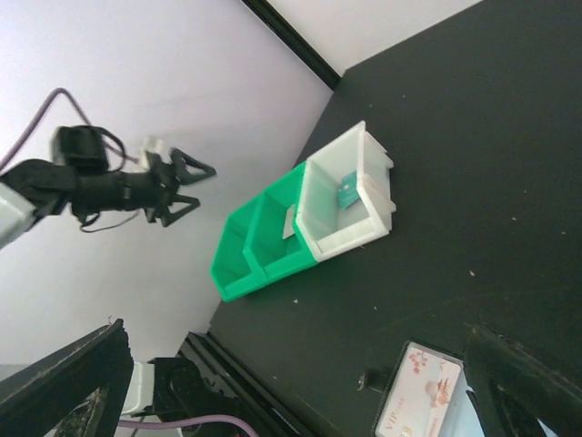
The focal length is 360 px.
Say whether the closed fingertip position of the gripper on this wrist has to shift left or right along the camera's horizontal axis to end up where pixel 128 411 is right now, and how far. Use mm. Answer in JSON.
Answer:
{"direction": "left", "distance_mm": 185}

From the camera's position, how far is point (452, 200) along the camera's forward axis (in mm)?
425

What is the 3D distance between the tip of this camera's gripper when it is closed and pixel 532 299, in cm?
29.4

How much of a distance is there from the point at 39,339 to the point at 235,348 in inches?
14.14

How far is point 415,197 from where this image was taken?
47.6 centimetres

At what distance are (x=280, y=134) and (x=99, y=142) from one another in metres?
0.458

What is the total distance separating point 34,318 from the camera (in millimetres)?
632

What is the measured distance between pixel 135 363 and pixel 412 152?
0.471 metres

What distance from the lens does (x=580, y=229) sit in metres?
0.302

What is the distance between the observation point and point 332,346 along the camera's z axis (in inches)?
17.58

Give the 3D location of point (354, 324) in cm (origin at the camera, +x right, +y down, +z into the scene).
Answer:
(8.3, 13.0, 43.9)

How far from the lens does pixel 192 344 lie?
2.426 feet

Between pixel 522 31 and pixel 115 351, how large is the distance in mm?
621

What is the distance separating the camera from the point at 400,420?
32.5cm

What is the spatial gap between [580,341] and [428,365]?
0.120 m

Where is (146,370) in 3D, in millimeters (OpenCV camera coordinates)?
(-169, 182, 425)

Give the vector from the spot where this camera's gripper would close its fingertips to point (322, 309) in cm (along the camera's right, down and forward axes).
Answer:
(4.6, 9.3, 40.2)

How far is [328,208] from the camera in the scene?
565 millimetres

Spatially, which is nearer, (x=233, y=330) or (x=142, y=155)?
(x=142, y=155)

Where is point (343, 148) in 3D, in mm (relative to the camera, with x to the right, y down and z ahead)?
(89, -112, 564)

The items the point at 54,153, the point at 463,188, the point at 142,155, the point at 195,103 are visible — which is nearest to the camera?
the point at 463,188

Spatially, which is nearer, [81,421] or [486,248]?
[81,421]

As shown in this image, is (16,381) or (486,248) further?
(486,248)

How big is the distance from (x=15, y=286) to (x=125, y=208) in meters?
0.287

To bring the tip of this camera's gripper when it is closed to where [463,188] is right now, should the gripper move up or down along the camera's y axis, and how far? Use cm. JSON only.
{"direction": "up", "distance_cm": 7.0}

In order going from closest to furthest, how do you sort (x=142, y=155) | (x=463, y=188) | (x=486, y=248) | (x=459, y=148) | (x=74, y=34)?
(x=486, y=248), (x=463, y=188), (x=459, y=148), (x=142, y=155), (x=74, y=34)

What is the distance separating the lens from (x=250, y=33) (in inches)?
32.68
